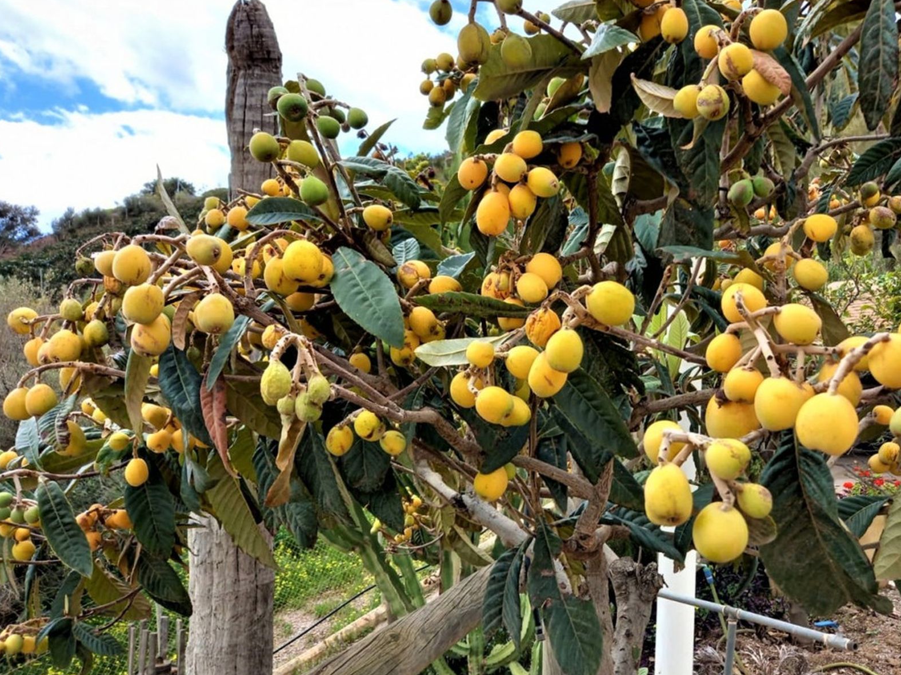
Input: Estimate the dark green leaf seen at x=813, y=538's real width, not how big it looks in the image. Use inches.
Output: 3.1 inches
Input: What's the distance between the dark green leaf seen at x=813, y=538 and the weathered wooden post seen at x=249, y=87 in inches?
Output: 51.7 inches
Input: What would you say the width of the cluster of loquat fruit seen at x=516, y=177 is in inches?
Output: 4.9 inches
